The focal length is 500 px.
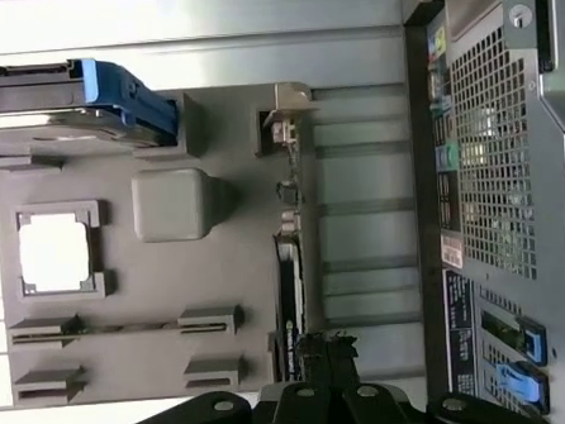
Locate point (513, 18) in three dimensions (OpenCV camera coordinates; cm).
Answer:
(8.9, -7.5, 18.7)

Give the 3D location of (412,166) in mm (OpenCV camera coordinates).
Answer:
(86, -30, 327)

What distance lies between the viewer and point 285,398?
0.105m

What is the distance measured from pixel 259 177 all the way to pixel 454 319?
162mm

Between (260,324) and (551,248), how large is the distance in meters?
0.206

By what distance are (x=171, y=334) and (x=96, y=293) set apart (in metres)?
0.057

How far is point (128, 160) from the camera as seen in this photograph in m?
0.340

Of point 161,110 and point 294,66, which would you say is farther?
point 294,66

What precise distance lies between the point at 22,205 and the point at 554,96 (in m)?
0.320

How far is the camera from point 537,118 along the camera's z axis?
0.192 m

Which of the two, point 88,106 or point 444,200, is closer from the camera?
point 88,106

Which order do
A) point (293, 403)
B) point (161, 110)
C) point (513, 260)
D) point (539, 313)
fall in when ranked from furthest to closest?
point (161, 110), point (513, 260), point (539, 313), point (293, 403)

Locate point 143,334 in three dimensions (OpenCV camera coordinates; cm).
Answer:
(-9.0, 8.0, 32.6)

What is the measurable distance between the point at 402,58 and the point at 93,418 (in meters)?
0.333

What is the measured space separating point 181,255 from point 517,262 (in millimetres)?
213

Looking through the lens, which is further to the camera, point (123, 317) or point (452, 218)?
point (123, 317)

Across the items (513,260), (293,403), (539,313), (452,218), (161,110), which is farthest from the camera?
(452,218)

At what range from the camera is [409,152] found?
13.41 inches

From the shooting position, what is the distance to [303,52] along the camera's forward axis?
34.0 cm

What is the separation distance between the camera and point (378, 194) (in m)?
0.344

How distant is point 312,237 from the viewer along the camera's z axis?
34.5cm

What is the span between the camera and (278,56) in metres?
0.340

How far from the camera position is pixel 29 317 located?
0.344m
